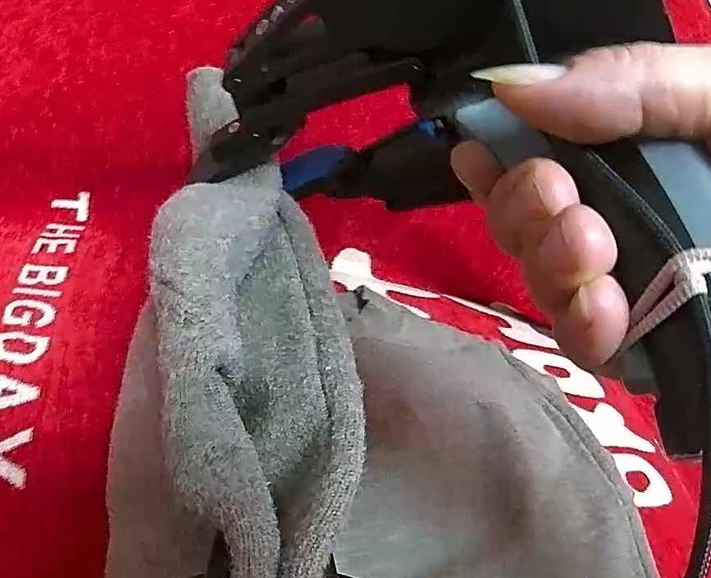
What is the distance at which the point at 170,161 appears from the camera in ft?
1.19

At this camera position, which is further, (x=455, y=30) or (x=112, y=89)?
(x=112, y=89)

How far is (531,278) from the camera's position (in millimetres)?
110

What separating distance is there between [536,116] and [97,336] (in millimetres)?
258

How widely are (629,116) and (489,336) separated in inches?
15.46

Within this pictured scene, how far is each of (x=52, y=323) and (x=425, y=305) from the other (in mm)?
317

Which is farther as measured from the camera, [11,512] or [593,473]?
[593,473]

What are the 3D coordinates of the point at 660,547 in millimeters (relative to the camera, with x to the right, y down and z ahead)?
(250, 179, 308)

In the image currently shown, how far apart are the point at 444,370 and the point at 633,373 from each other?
0.26m

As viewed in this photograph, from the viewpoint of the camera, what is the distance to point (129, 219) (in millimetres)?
391

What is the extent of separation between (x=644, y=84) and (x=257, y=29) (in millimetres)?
106

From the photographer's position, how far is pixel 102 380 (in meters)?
0.24

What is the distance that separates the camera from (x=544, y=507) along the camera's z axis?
10.90 inches

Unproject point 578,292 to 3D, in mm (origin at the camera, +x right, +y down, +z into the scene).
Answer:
(46, -1, 98)

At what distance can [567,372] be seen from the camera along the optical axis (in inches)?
18.98

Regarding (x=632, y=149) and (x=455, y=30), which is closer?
(x=632, y=149)

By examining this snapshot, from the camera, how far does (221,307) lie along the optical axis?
0.421 feet

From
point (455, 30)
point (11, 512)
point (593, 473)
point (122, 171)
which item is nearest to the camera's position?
point (455, 30)

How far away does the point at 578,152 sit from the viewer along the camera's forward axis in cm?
10.6

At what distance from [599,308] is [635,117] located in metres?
0.04

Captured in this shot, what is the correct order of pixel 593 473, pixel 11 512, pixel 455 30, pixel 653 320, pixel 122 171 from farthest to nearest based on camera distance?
pixel 122 171 > pixel 593 473 > pixel 11 512 > pixel 455 30 > pixel 653 320

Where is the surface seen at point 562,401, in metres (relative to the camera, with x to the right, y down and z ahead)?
(0.167, 0.080, 0.373)

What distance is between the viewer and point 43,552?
148 mm
